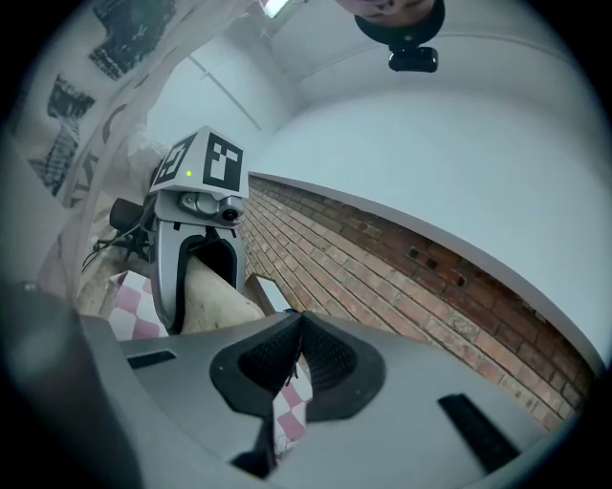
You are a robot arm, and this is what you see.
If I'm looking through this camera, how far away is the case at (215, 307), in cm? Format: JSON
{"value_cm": 9.7}
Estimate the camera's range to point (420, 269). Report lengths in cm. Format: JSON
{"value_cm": 42.4}
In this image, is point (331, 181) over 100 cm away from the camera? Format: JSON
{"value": false}
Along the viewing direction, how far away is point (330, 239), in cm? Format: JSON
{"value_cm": 69.6}
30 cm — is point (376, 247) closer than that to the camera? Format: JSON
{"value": false}
